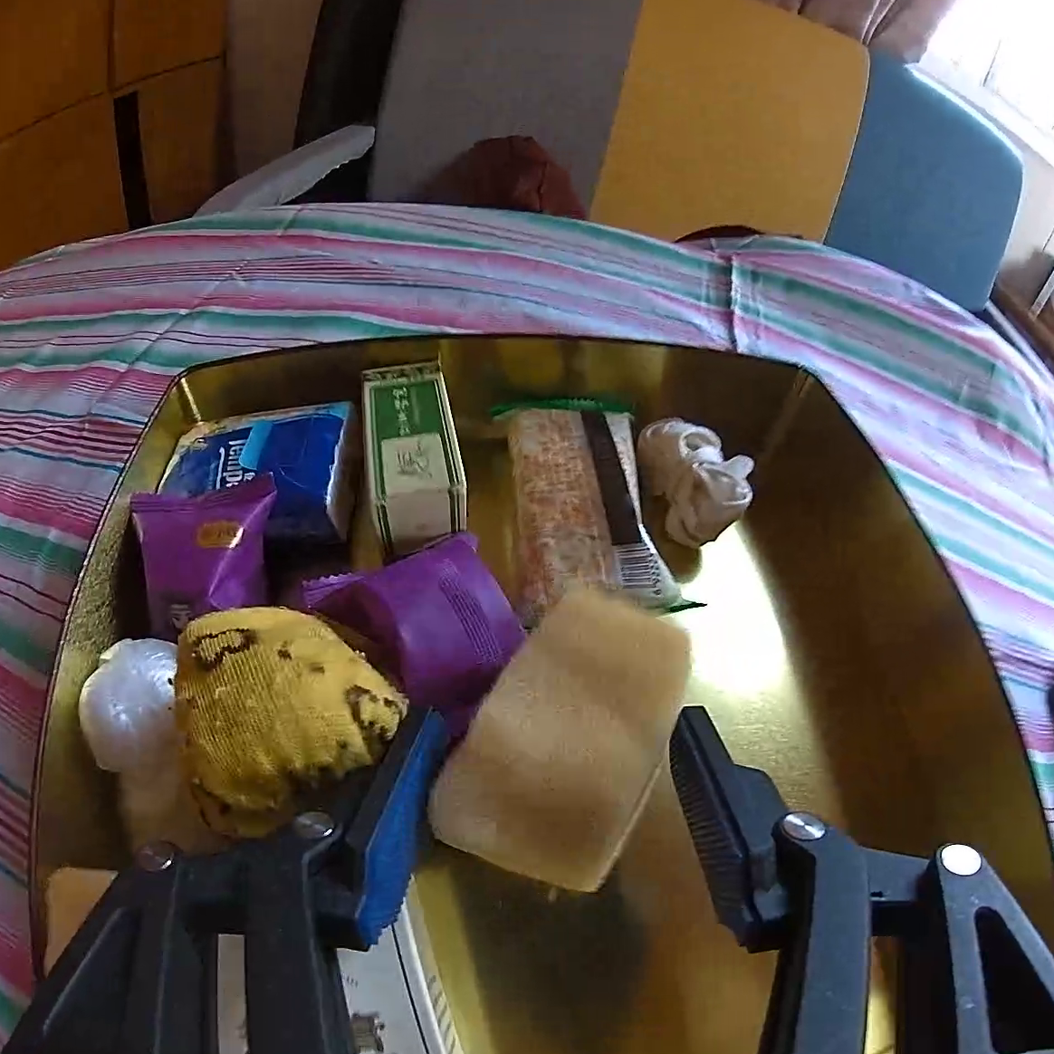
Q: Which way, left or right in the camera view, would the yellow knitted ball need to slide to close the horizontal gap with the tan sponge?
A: right
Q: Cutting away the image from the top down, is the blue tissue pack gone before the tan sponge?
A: yes
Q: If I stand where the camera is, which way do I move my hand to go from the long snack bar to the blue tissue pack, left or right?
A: left
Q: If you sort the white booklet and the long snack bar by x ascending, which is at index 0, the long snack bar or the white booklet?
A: the white booklet
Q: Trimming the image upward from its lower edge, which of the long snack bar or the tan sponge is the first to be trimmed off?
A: the tan sponge
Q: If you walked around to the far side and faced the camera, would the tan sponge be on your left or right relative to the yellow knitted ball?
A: left
